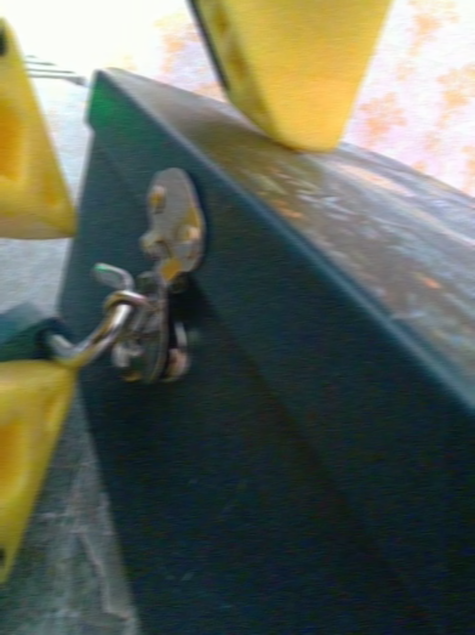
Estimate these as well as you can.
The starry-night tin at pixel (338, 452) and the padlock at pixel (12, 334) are 80 millimeters apart.
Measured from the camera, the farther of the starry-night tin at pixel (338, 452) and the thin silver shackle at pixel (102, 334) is the thin silver shackle.
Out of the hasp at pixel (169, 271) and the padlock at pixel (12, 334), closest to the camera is the hasp.
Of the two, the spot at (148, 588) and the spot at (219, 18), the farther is the spot at (219, 18).
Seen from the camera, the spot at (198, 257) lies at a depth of 65 millimeters.
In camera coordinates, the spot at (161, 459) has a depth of 82 millimeters.
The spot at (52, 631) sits 78 millimeters from the camera.
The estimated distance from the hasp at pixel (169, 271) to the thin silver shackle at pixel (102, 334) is 21 millimeters.
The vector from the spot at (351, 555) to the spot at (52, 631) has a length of 58 millimeters.
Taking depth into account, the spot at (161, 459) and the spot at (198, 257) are 37 millimeters apart.
